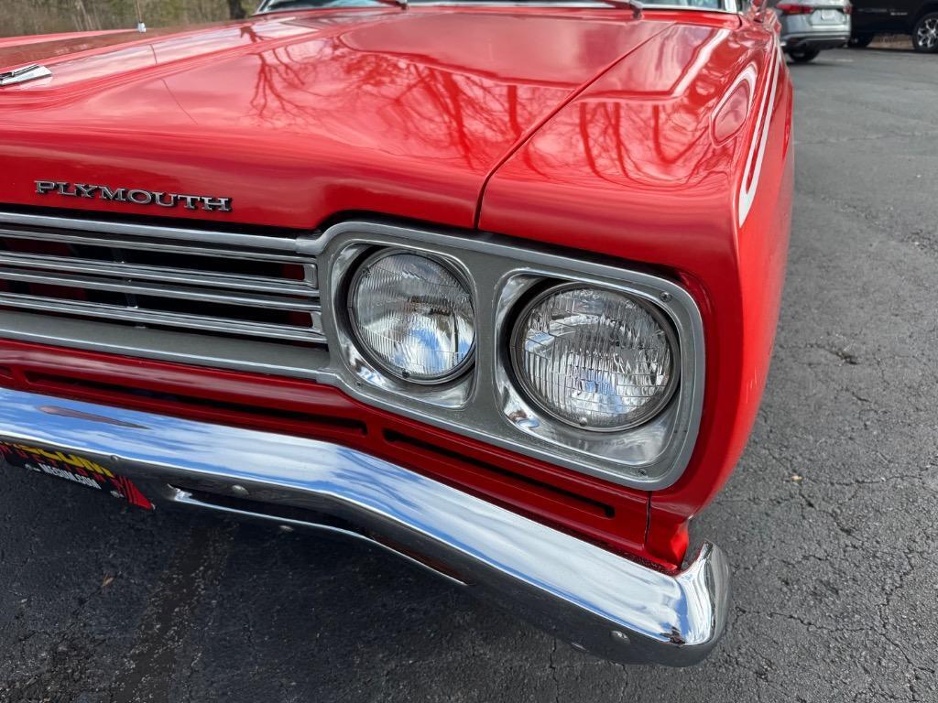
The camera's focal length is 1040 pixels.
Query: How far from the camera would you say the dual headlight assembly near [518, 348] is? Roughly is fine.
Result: around 94cm
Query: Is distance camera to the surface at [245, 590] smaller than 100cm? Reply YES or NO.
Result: NO
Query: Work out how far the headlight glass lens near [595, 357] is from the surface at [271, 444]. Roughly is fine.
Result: around 35cm
